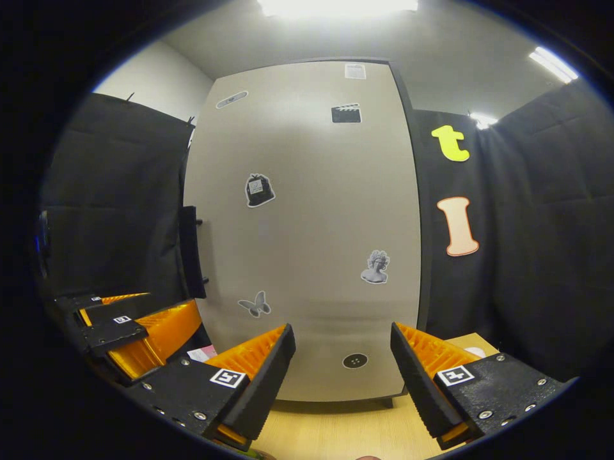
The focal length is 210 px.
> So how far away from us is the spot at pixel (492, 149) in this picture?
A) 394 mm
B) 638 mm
B) 638 mm
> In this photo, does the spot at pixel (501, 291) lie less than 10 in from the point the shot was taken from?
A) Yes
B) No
B) No
